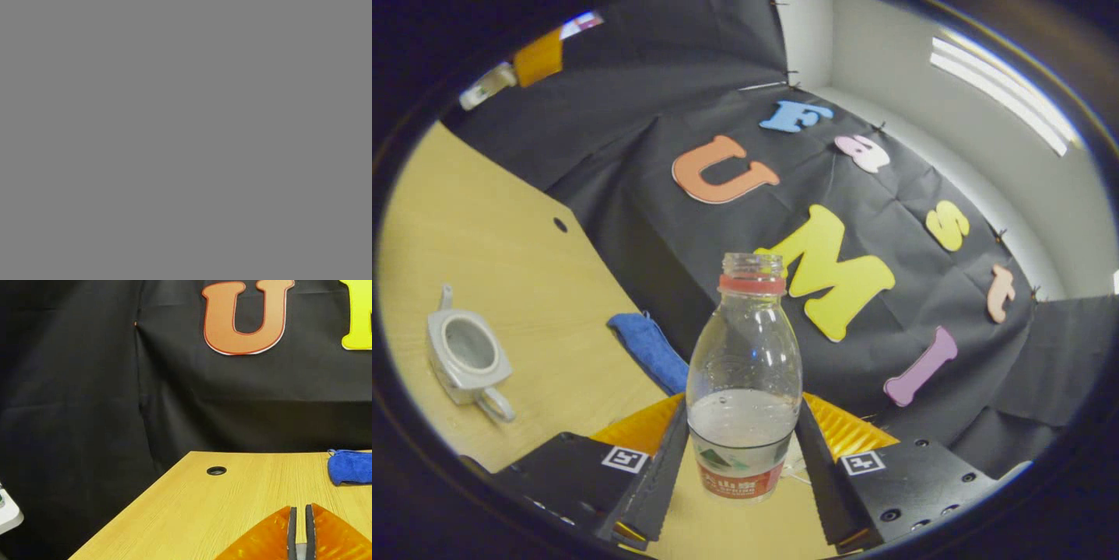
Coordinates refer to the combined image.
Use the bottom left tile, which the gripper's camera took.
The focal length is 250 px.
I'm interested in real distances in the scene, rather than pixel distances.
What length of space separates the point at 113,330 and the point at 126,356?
0.116m

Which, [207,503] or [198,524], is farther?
[207,503]

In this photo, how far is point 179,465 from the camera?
72.0 cm

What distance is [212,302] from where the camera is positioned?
0.751 meters

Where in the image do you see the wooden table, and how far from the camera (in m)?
[182, 518], 0.451 m

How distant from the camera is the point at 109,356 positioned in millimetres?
809

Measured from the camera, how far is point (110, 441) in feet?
2.724

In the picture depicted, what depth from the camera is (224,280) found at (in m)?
0.727

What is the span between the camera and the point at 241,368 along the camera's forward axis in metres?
0.719

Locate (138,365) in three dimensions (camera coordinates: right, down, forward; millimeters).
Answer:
(-187, -212, 896)

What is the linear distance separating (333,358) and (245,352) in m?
0.263

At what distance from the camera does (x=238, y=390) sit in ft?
2.387

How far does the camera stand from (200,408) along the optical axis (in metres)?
0.818

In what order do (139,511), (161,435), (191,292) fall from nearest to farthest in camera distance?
(139,511), (191,292), (161,435)

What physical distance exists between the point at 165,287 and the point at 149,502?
0.792 meters

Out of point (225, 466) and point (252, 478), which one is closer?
point (252, 478)

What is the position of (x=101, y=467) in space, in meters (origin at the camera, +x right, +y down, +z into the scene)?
(-0.301, 0.176, 0.806)

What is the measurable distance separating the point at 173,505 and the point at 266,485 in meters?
0.215
